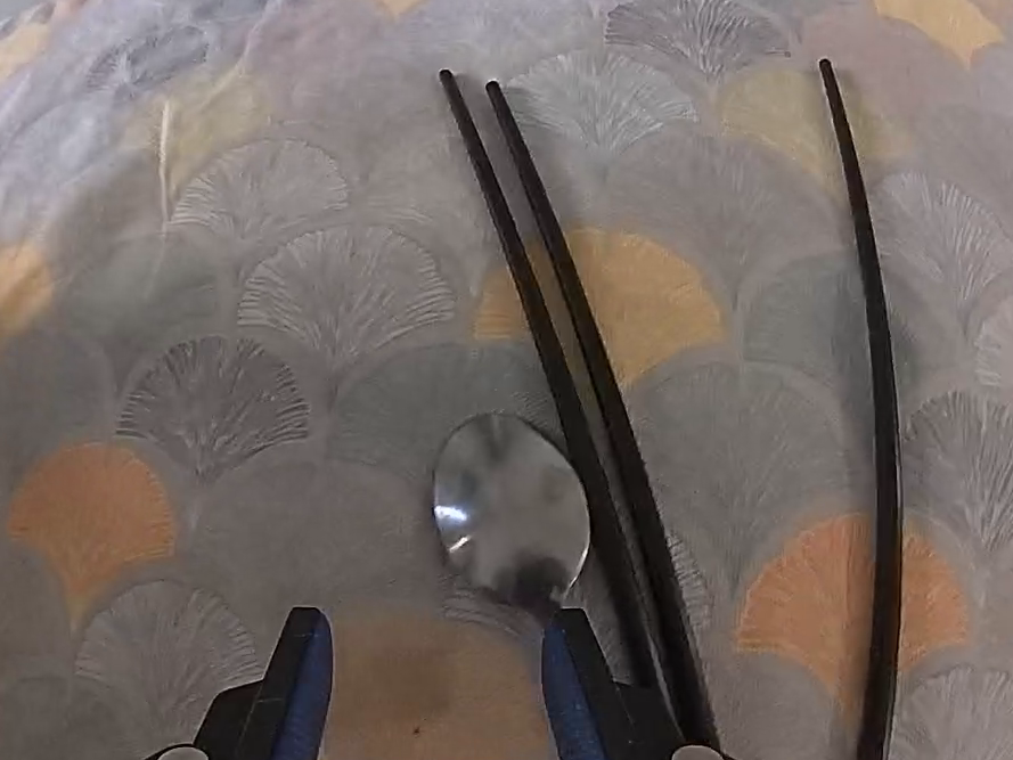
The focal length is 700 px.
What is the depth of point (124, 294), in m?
0.196
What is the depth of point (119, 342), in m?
0.192
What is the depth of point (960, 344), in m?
0.141
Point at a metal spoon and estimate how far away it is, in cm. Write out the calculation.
Pixel: (512, 509)
Endpoints: (510, 414), (510, 609)
Span in pixels = 609 - 414 = 195 px
Physical span ≈ 4.5 cm
Depth = focal length · physical span / span in pixels = 700 · 4.5 / 195 = 16.2 cm
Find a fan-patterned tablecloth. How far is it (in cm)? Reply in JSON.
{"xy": [215, 352], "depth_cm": 18.4}
